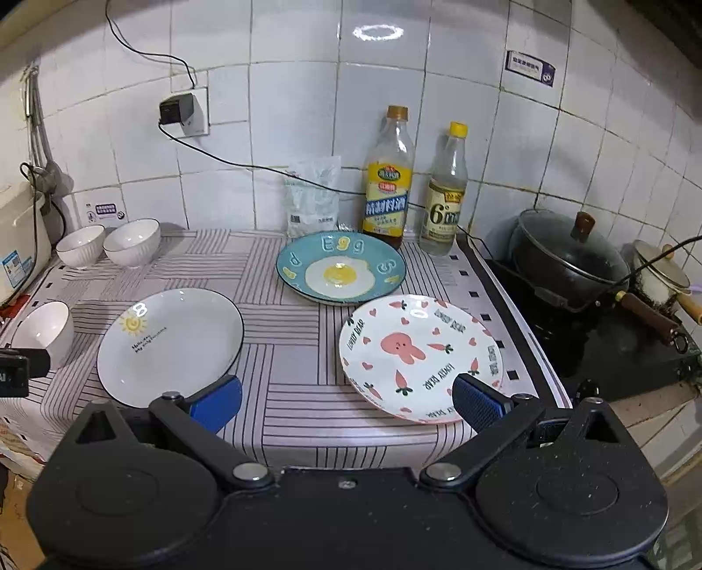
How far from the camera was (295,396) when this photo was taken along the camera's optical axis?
0.348 meters

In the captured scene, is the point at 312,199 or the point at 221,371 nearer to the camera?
the point at 221,371

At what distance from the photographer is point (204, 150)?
1.727ft

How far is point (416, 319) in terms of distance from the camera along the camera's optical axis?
0.442 m

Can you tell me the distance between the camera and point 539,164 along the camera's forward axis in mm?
568

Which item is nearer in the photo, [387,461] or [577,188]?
[387,461]

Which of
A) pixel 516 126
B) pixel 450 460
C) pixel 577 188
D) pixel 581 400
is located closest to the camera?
pixel 450 460

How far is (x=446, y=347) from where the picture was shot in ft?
1.345

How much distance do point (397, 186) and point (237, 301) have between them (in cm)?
31.7

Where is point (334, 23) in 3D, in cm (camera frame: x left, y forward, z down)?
(2.2, 39.5, -46.4)

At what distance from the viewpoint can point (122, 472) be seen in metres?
0.047

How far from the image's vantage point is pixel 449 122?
521mm

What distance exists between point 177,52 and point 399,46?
1.275ft

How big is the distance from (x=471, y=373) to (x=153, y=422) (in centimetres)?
36.5

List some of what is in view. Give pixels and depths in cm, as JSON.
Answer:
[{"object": "large white sun plate", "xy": [169, 344], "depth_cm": 38.4}, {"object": "blue egg plate", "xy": [340, 267], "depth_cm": 53.6}, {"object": "bag", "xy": [314, 197], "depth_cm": 55.7}, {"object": "black pot", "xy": [566, 254], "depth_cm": 44.9}, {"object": "pink rabbit plate", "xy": [419, 355], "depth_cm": 39.7}]

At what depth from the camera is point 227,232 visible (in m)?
0.620

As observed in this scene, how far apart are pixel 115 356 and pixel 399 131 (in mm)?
538

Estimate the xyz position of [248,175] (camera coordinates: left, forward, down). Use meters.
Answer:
(0.186, 0.570, -0.243)
